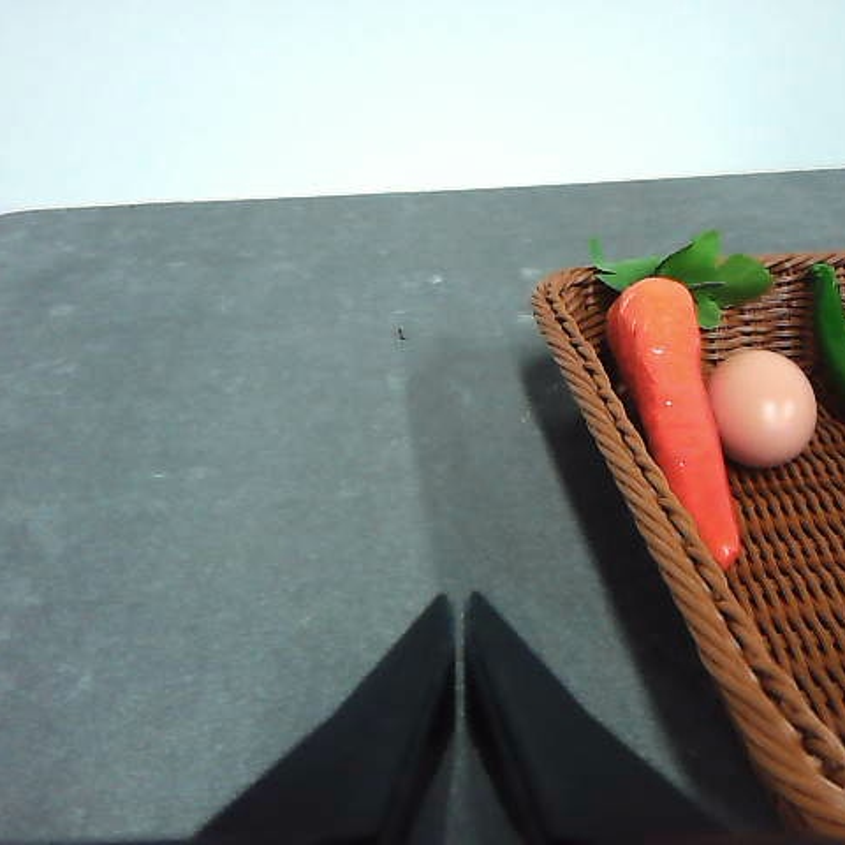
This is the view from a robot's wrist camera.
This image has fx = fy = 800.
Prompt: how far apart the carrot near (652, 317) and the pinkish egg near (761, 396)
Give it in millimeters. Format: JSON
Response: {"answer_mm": 56}

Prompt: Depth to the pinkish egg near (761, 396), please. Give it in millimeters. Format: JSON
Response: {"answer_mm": 320}

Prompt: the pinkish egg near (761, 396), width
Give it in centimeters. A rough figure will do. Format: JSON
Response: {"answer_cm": 4}

